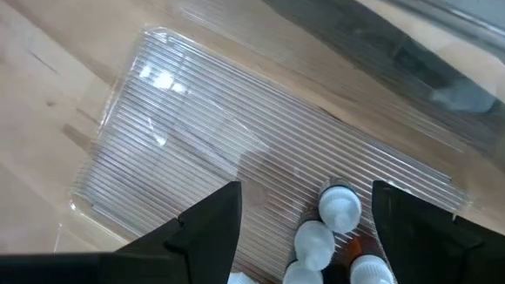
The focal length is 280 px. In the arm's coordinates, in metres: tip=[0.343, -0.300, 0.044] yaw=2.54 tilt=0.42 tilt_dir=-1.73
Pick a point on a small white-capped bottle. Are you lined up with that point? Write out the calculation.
Small white-capped bottle: at (302, 280)
Spot straight below the gripper: (316, 179)
Offset right in the image ≈ -0.003 m
Offset up in the image ≈ -0.040 m
Image right, in the arm's axes = (cos(yaw), sin(yaw)) = (cos(2.54), sin(2.54)) = (-0.824, 0.566)
Image up, in the arm's axes = (-sin(yaw), cos(yaw)) = (-0.566, -0.824)
Move = offset right * image right + offset up * image up = -0.003 * (-0.824, 0.566) + (-0.040) * (-0.566, -0.824) = (0.025, 0.031) m
New position = tip + move = (0.343, -0.300) + (0.025, 0.031) = (0.368, -0.269) m
Distance to move = sqrt(0.025^2 + 0.031^2) = 0.040 m
Lined up (within 0.02 m)? 0.040 >= 0.02, so no
